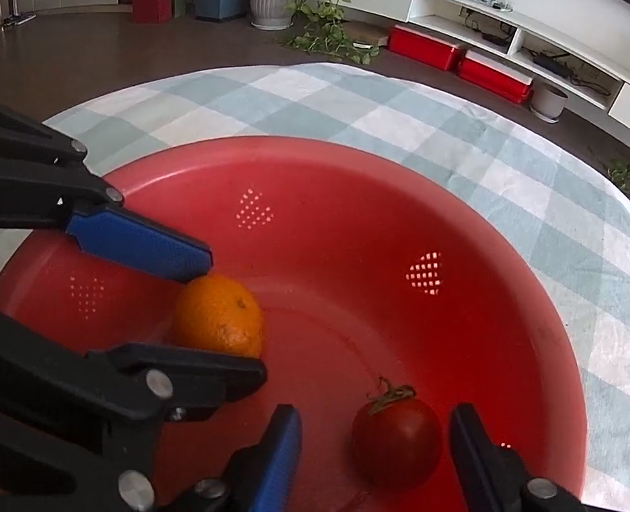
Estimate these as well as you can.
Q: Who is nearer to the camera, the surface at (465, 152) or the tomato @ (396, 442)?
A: The tomato @ (396, 442) is in front.
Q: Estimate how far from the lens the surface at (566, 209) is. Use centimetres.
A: 26.1 cm.
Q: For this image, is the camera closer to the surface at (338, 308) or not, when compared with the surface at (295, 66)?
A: Yes
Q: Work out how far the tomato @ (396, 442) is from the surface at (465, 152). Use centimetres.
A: About 24.6 cm.
